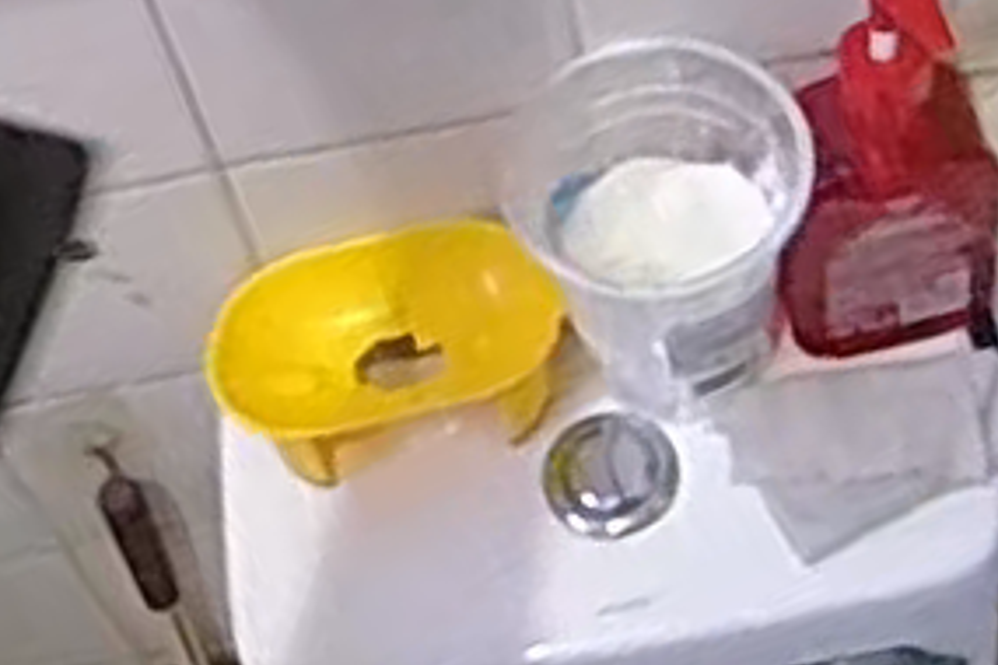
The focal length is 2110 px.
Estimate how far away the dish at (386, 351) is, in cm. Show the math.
Opposite edges: (212, 392), (565, 307)
Physical size ≈ 15.8 cm
Size in pixels = √((565 − 212)² + (392 − 307)²) = 363 px
Depth = focal length × physical size ÷ size in pixels = 2110 × 15.8 ÷ 363 = 91.8 cm
